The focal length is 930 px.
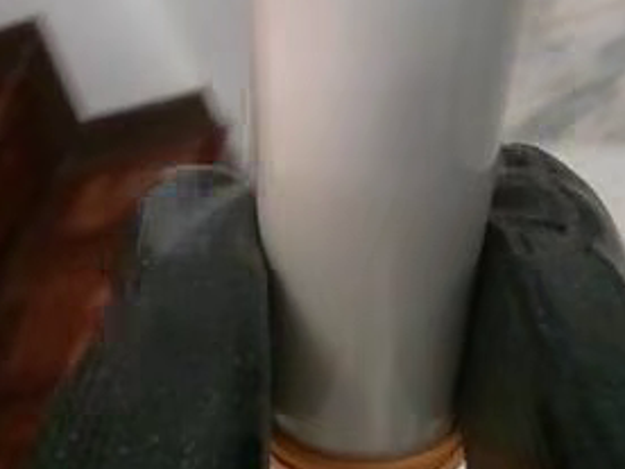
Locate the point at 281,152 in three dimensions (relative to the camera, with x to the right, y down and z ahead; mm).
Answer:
(-2, -7, 75)

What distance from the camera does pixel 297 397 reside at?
86 mm

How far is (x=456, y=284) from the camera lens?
0.277 ft

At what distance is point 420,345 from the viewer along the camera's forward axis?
86 mm

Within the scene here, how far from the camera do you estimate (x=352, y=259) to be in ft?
0.251

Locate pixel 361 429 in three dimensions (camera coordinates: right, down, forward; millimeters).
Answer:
(5, 18, 89)

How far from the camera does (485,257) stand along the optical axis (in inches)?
3.39

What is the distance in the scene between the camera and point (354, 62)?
6.6cm

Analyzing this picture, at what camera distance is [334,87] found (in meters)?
0.068

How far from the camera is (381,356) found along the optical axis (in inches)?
3.30

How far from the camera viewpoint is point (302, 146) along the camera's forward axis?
7.3 centimetres
